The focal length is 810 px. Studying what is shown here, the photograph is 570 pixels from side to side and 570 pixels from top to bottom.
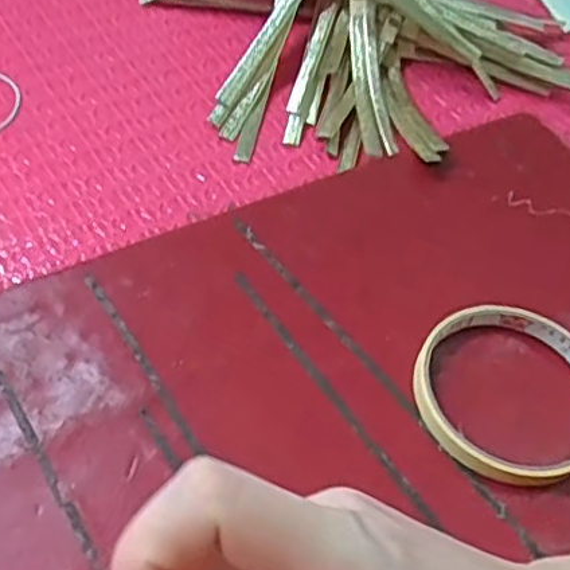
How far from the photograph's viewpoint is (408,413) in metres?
0.345

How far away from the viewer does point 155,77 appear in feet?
1.626

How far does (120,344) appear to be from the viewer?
344 mm

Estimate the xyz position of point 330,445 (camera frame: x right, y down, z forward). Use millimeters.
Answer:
(18, 66, 332)

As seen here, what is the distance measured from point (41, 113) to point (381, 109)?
0.200 metres

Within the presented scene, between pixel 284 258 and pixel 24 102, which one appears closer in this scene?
pixel 284 258

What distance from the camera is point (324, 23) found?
508 millimetres

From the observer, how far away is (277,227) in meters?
0.402

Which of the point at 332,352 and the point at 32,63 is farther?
the point at 32,63

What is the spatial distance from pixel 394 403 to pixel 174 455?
0.318 feet

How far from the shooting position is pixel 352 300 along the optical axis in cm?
38.2

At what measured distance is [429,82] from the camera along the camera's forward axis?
0.525 m

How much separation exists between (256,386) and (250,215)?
100 millimetres

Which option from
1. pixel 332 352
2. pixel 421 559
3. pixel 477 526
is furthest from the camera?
pixel 332 352

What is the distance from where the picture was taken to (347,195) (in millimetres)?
431

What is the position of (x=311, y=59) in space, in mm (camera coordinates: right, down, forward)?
(16, -137, 505)

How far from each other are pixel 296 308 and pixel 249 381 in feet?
0.154

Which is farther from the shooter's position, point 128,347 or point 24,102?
point 24,102

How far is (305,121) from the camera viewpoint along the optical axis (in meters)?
0.485

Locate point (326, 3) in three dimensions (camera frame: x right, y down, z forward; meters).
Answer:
(0.025, -0.176, 0.523)

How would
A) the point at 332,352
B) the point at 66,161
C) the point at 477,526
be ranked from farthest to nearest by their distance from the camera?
the point at 66,161
the point at 332,352
the point at 477,526

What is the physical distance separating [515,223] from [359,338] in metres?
0.122

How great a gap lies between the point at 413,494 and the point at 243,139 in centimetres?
23.4
